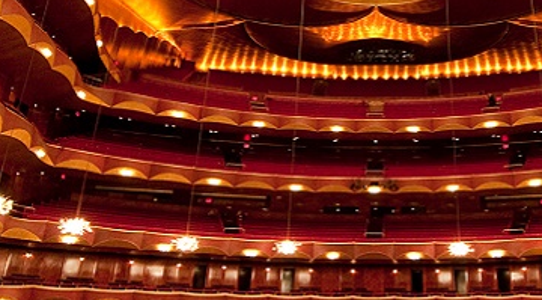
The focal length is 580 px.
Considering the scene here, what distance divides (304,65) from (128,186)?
9863 millimetres

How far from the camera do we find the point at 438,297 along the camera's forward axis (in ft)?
67.8

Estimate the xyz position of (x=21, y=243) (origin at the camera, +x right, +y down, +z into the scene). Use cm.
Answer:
(-793, 291, 2122)

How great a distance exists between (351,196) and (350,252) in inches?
139

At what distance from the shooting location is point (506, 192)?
76.7 feet

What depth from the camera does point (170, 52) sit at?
91.1 feet

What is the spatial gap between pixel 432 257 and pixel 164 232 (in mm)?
9679

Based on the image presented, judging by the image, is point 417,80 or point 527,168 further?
point 417,80

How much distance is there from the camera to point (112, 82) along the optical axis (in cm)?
2606

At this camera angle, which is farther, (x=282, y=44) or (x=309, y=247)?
(x=282, y=44)

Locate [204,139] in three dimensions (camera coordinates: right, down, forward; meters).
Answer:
(-2.92, -0.59, 27.91)

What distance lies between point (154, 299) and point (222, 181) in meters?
4.78

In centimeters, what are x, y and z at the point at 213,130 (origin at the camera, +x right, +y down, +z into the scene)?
(-232, -92, 2568)

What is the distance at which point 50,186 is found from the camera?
77.6 ft

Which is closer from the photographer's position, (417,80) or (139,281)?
(139,281)

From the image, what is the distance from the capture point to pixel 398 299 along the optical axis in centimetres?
2092

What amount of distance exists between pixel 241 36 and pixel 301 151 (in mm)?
6154

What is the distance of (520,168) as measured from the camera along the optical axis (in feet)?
74.5

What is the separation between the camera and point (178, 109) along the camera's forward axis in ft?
78.4

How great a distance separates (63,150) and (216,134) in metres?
8.01

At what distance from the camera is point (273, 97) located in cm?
2846
